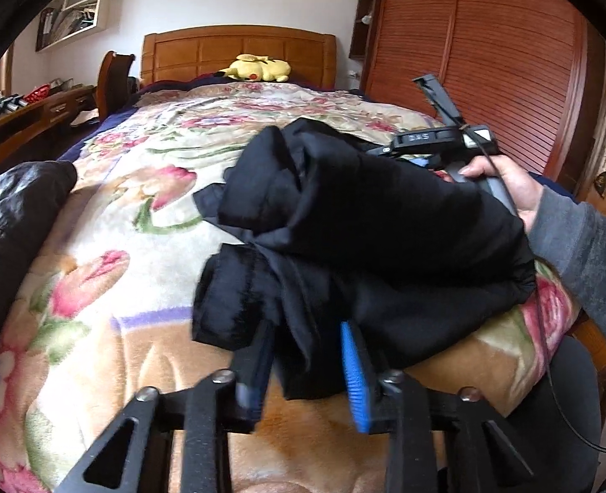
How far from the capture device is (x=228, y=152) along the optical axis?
0.429 meters

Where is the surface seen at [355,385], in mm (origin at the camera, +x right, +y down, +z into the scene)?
(18, 47, 79)

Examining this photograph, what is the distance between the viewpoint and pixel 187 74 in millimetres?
1369

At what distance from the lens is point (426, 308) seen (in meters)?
0.141

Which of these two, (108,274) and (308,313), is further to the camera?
(108,274)

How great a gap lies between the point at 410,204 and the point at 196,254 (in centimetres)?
16.9

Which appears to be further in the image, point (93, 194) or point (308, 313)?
point (93, 194)

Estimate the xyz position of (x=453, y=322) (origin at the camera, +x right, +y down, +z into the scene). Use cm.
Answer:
(9.5, 4.7, 13.9)

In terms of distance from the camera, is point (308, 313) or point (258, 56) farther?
point (258, 56)

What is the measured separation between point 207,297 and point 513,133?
1.197 metres

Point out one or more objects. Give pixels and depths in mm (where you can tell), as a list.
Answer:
- black padded jacket [357,235]: 132 mm
- floral blanket [147,218]: 252 mm
- wooden headboard [231,50]: 1398 mm
- desk [30,117]
- slatted wardrobe [504,67]
- yellow plush toy [258,69]: 1377 mm

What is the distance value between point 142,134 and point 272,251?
0.688 m

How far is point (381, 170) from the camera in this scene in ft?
0.412

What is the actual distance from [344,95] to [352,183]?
1697 mm

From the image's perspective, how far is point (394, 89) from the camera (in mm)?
1339

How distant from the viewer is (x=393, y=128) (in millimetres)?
797

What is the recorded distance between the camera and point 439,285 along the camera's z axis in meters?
0.154

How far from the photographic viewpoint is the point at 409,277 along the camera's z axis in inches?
6.02
